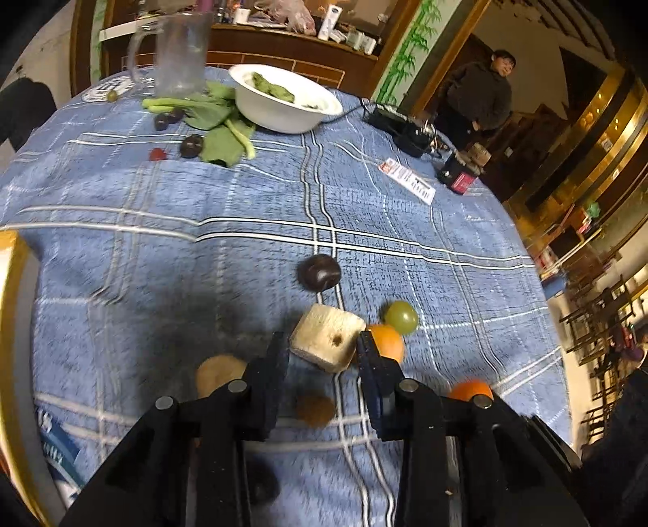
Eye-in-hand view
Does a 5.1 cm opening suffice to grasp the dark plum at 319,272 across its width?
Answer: Yes.
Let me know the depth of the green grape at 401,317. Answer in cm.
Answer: 16.4
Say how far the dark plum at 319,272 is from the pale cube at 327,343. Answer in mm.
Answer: 61
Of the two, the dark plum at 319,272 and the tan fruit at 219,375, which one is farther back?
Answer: dark plum
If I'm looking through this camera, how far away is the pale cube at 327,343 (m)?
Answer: 0.113
